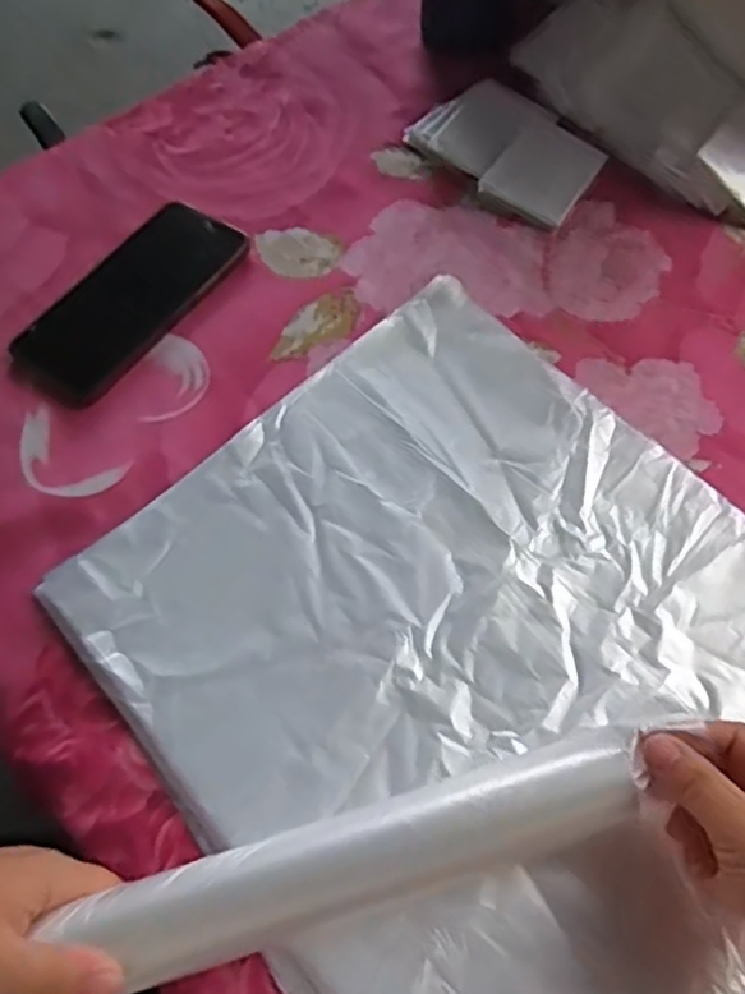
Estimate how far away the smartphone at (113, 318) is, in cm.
51.8
